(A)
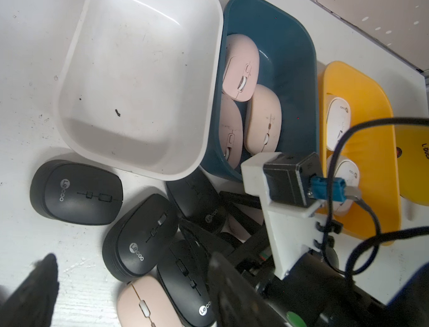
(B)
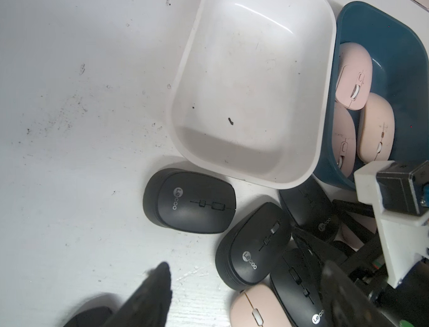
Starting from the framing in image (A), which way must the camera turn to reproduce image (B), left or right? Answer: Left.
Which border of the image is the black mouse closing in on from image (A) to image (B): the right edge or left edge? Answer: Right edge.
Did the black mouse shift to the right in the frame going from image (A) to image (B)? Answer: Yes.
